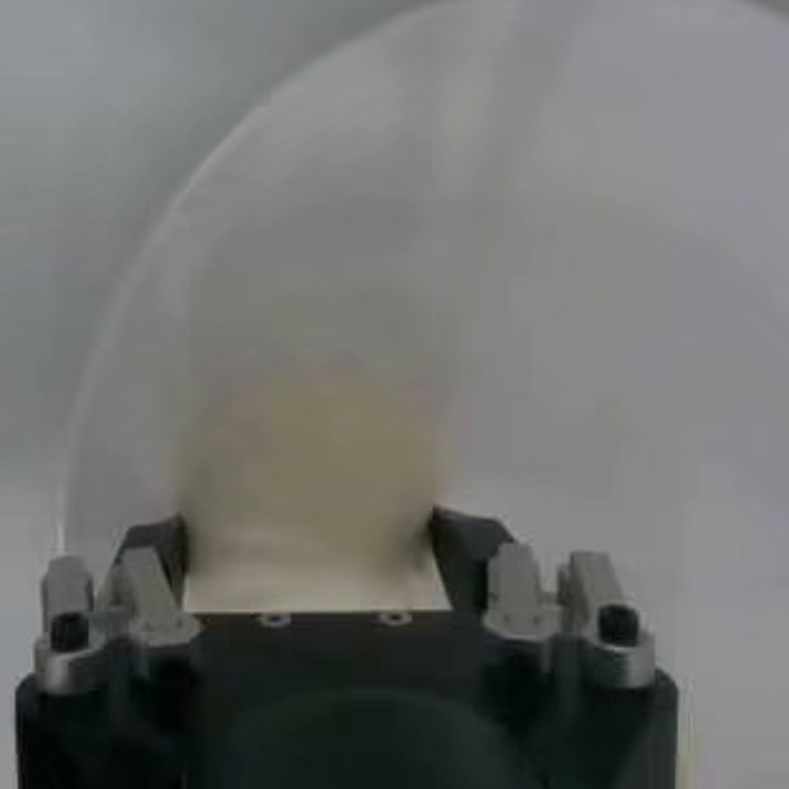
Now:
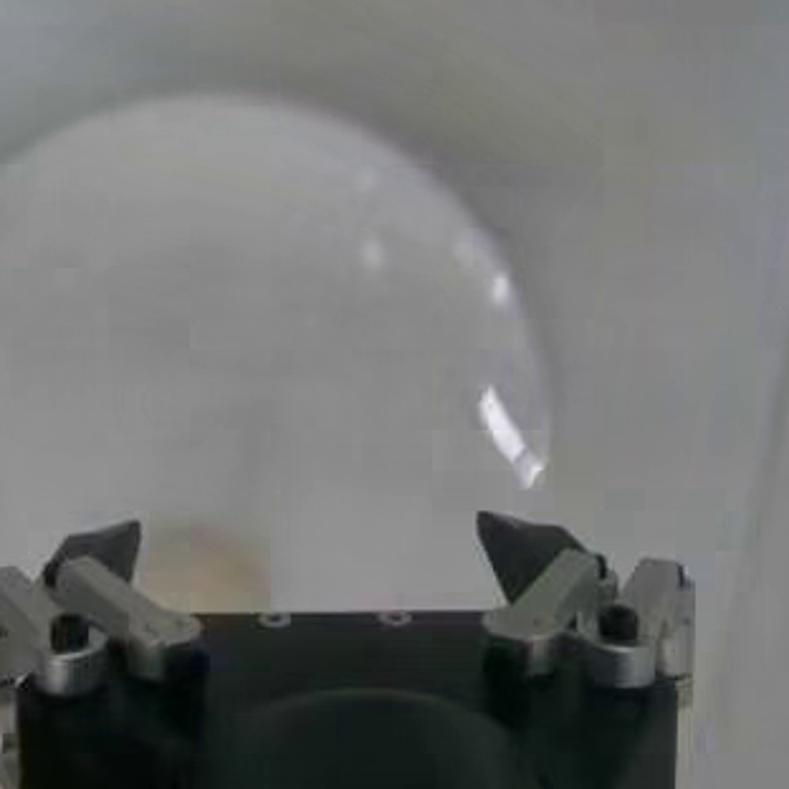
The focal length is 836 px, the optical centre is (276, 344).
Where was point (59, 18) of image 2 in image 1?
out of view
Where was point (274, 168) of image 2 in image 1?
[601, 83]
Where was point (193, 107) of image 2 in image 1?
[475, 9]
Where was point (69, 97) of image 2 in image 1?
[277, 35]
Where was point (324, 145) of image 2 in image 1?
[678, 32]
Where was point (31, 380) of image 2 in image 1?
[290, 460]
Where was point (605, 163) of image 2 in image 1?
out of view
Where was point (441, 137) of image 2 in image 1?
out of view
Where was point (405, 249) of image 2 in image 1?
out of view
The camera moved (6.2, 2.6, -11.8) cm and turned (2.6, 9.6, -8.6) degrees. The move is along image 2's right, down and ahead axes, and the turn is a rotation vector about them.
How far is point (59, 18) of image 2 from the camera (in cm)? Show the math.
Match in image 1: out of view, so can't triangulate
Depth by eye ~ 35.9 cm
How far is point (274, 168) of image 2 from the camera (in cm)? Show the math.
Match in image 1: (601, 83)
Lens distortion: small
Corrected for the turn = (601, 83) rotated by (-2.6, -9.6, 8.6) degrees = (476, 174)
Shift in x = 476 - 274 = 202 px
Pixels from centre = 476 - 276 = 200 px
Depth = (focal length * move right - pixels from centre * move ahead) / shift = (836 * 6.2 - 200 * (-11.8)) / 202 = (5183.2 - (-2360)) / 202 = 7543.2 / 202 = 37.3 cm
